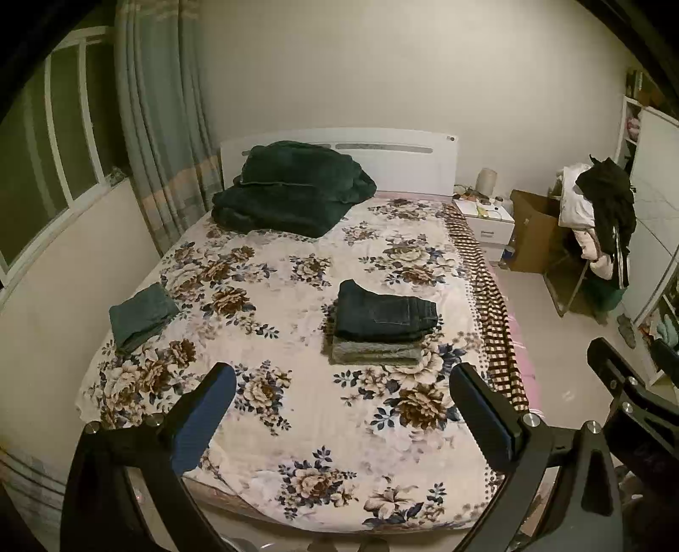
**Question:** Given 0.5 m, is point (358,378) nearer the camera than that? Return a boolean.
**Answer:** False

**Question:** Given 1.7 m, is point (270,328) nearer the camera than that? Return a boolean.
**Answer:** True

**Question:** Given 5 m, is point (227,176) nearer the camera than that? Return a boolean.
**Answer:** True

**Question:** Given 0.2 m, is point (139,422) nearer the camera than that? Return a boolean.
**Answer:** False

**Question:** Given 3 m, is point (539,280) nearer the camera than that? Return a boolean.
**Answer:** True

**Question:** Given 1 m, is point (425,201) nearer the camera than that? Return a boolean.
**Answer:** False

